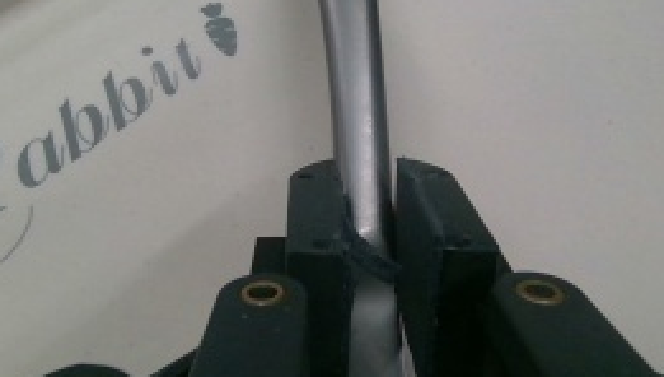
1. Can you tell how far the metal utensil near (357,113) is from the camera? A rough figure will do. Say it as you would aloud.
one hundred one millimetres
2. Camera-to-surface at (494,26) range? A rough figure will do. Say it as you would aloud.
one hundred sixty-seven millimetres
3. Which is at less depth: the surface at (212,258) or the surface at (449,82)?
the surface at (212,258)
